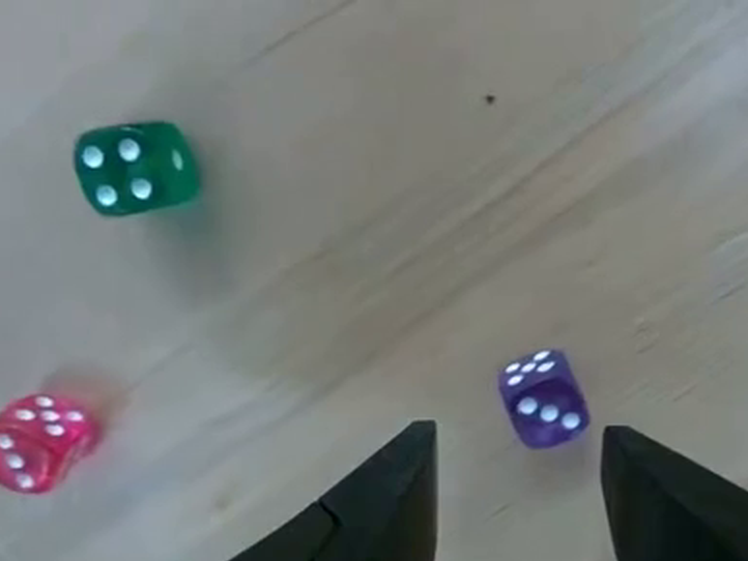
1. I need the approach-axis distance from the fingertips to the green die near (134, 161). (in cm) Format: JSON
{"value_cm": 0.6}
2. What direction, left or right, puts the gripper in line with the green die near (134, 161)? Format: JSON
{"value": "left"}
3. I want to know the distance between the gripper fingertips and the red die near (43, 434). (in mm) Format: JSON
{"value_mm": 89}
